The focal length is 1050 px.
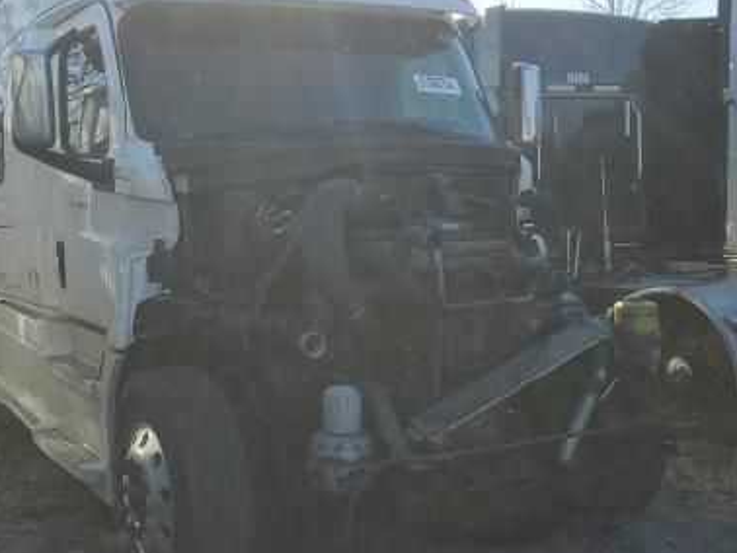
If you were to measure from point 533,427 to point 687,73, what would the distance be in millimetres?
6763

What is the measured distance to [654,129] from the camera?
1032cm

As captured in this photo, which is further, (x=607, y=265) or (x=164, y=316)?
(x=607, y=265)

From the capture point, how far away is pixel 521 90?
5830 millimetres

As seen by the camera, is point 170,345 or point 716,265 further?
point 716,265

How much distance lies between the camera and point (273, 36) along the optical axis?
201 inches

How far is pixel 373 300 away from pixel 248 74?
146 centimetres

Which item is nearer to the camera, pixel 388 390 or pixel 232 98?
pixel 388 390

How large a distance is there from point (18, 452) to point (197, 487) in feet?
11.8

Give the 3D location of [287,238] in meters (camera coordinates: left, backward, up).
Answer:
(0.34, -4.33, 0.16)

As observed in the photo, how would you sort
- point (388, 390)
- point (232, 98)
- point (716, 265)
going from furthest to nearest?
point (716, 265), point (232, 98), point (388, 390)

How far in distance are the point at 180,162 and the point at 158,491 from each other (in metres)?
1.42

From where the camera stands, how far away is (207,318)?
4.40 m

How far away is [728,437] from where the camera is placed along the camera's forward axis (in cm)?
695

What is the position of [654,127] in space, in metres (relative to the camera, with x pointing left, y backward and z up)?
(-2.72, -10.32, 1.43)

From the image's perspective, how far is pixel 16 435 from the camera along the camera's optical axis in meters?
7.52

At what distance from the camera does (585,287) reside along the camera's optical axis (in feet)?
25.8

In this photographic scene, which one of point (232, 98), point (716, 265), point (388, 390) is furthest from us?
point (716, 265)

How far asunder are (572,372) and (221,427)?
57.7 inches

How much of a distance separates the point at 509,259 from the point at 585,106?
591 cm

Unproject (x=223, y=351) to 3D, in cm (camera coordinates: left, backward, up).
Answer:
(62, -440, -32)

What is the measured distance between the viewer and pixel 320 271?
407 centimetres

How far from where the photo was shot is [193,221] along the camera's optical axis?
463 cm
